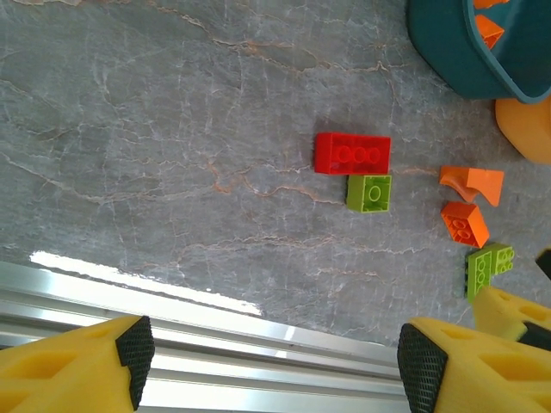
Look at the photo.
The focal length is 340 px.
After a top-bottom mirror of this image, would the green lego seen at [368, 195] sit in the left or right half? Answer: right
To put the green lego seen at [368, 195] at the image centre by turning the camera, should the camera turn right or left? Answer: right
